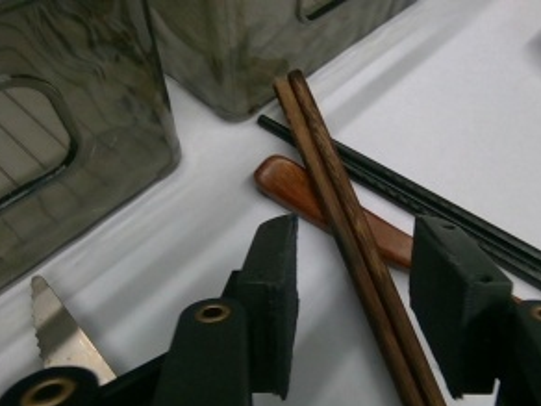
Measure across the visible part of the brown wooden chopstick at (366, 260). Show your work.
True size ≈ 1.1 cm
Edge pixels: (349, 268), (378, 256)
Size in the image = √((378 - 349)² + (268 - 256)²) = 31 px
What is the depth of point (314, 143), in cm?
15.7
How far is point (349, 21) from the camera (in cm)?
18.3
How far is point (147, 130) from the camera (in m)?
0.127
